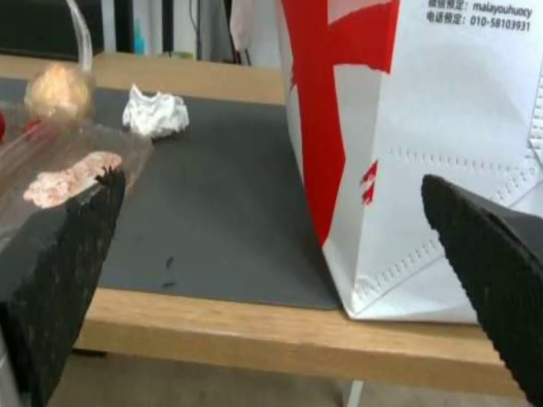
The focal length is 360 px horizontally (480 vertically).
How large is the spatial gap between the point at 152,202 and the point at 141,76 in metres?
0.382

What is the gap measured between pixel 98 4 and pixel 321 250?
747 millimetres

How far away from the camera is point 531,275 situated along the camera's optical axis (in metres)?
0.083

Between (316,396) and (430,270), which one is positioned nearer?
(430,270)

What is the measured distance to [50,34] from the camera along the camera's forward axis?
0.729 metres

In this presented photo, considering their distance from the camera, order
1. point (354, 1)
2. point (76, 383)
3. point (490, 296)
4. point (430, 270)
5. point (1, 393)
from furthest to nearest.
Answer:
1. point (76, 383)
2. point (430, 270)
3. point (354, 1)
4. point (490, 296)
5. point (1, 393)

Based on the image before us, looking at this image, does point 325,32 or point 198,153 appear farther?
point 198,153

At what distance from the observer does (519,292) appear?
86mm

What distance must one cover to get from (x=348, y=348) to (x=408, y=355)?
4.1 cm

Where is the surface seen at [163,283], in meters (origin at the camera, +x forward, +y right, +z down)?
(0.273, -0.084, 0.046)

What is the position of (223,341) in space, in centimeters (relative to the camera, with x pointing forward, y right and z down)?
(24.7, -3.4, 7.1)

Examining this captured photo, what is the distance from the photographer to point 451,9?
0.205 metres

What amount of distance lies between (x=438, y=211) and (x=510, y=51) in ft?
0.464

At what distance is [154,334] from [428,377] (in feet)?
0.622

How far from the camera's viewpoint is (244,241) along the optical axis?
325 millimetres

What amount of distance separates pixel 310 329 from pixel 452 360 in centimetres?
9.5

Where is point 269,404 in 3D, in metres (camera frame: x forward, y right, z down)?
(1.139, -0.009, 0.472)

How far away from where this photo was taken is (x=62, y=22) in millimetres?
721

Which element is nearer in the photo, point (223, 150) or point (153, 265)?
point (153, 265)

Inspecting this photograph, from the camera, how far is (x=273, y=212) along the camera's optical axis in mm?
365

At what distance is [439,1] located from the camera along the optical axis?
0.204 metres

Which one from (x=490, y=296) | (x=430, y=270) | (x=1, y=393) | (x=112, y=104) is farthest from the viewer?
(x=112, y=104)

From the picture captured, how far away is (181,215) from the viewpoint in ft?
1.121
